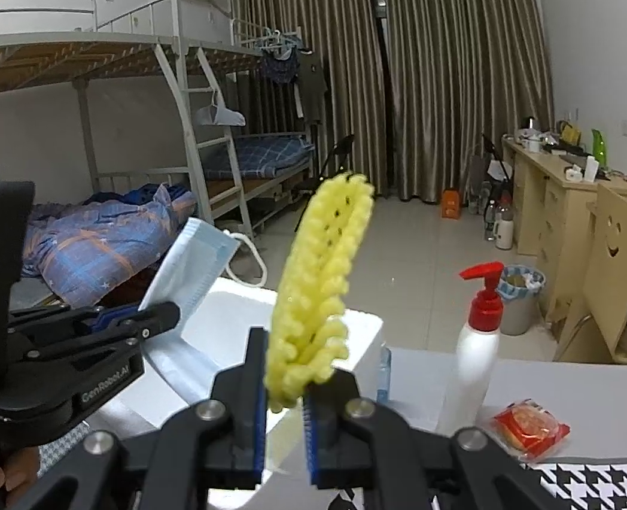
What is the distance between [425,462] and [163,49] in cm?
213.4

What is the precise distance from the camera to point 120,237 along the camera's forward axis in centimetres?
135.9

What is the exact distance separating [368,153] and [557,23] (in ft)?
7.88

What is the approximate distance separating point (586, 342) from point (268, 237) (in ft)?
7.91

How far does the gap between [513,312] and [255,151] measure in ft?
8.87

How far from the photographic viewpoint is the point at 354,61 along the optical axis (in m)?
3.36

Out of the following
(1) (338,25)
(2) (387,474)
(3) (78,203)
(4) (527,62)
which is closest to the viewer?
(2) (387,474)

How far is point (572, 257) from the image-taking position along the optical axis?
56.74 inches

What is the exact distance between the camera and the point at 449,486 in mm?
62

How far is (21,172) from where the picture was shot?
171.4 centimetres

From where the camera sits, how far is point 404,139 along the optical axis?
3.51 metres

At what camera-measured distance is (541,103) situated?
285.0cm

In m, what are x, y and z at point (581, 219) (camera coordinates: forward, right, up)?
(1.359, 1.245, 0.148)

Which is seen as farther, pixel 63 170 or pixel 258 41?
pixel 258 41

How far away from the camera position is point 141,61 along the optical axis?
196.1 centimetres

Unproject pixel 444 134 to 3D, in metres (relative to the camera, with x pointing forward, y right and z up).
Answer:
(3.351, 1.316, 1.173)

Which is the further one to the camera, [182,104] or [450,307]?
[450,307]

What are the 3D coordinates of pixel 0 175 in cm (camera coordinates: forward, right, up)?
(157.3, -187.1, 47.3)

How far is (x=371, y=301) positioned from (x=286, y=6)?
3.25m

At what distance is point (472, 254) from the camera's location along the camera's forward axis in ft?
8.12

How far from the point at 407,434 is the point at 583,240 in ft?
5.97

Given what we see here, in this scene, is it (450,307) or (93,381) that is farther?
(450,307)

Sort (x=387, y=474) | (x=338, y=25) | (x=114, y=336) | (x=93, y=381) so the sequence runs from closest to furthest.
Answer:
(x=387, y=474), (x=93, y=381), (x=114, y=336), (x=338, y=25)
